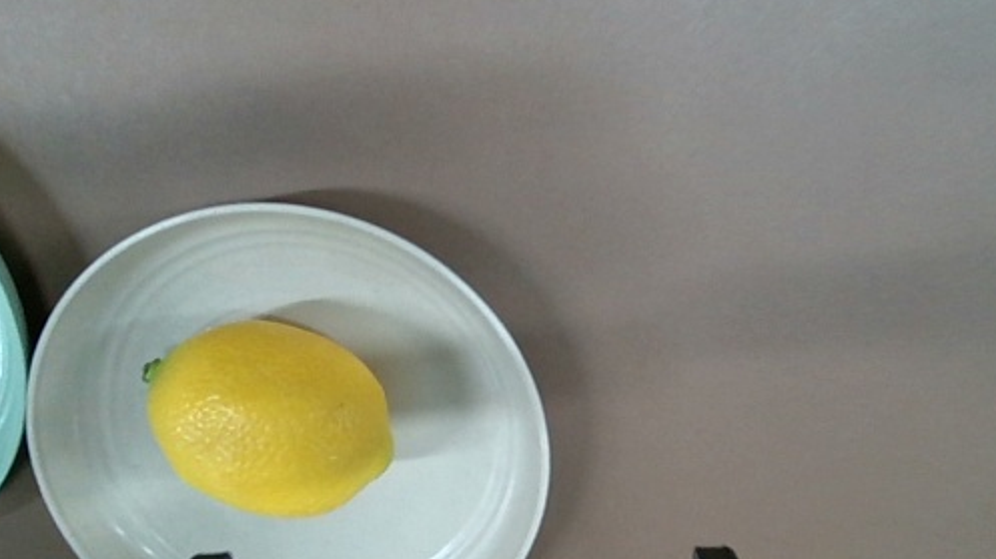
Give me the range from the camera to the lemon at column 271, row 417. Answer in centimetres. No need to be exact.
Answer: About 24 centimetres.
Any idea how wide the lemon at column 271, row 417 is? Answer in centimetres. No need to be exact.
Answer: About 8 centimetres.
